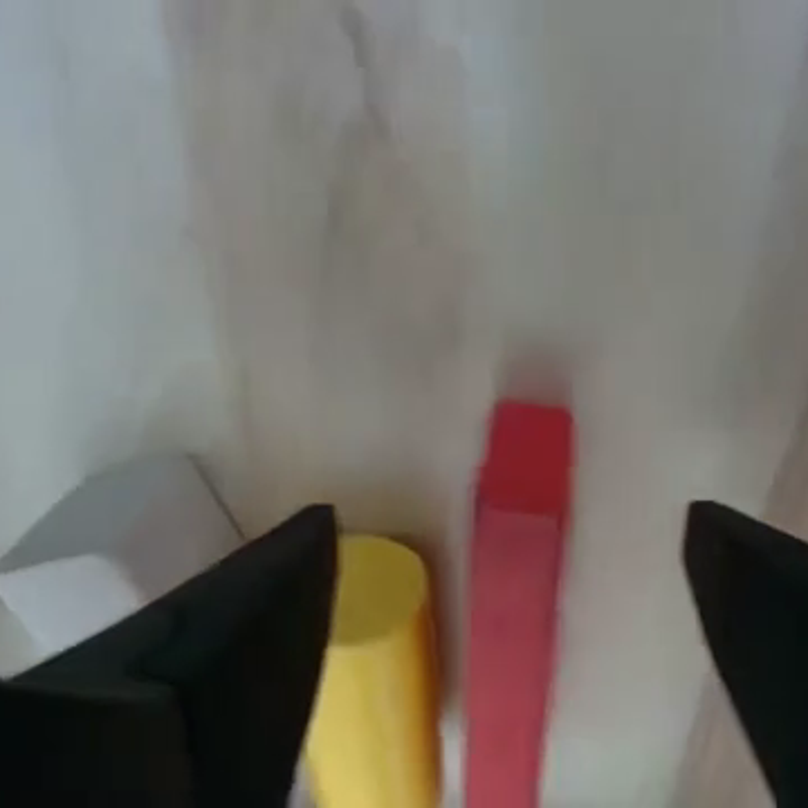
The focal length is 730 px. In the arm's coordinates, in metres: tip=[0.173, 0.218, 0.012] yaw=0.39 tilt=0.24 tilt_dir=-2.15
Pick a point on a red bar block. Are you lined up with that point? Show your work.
Red bar block: at (521, 492)
Going straight down, the gripper lands at: (509, 538)
Gap right in the picture ≈ 0.001 m
Gap up in the picture ≈ 0.010 m
Picture right, in the arm's axes = (cos(yaw), sin(yaw)) = (cos(0.39), sin(0.39)) = (0.925, 0.380)
Picture up, in the arm's axes = (-sin(yaw), cos(yaw)) = (-0.380, 0.925)
Move = gap right × picture right + gap up × picture up = 0.001 × (0.925, 0.380) + 0.010 × (-0.380, 0.925) = (-0.003, 0.010) m
Target = tip + move = (0.173, 0.218) + (-0.003, 0.010) = (0.170, 0.228) m
Length of the move = √((-0.003)² + 0.010²) = 0.010 m
Lined up (within 0.02 m)? 0.010 < 0.02, so yes
